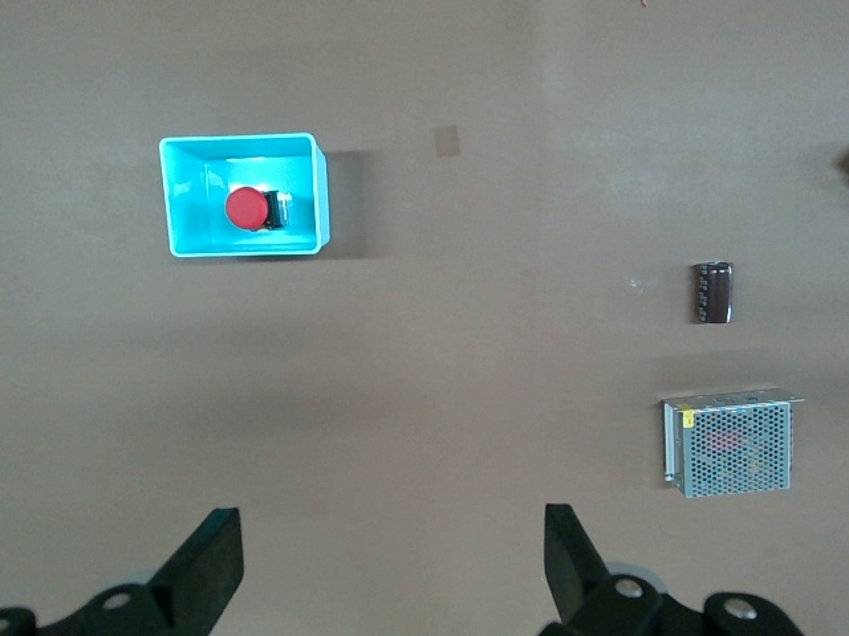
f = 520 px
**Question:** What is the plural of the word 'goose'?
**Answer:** Geese

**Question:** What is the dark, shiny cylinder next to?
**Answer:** The perforated metal box

**Question:** Is the cyan tray at <175, 200> left or right of the robot hand?
**Answer:** left

**Question:** What's the remaining forward stroke to the cyan tray at <175, 200>? In millimeters, please.
**Answer:** 335

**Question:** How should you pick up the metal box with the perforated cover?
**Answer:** Grip it firmly by its solid sides and keep it level, as it may be heavy.

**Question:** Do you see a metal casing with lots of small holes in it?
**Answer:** Yes, there is one.

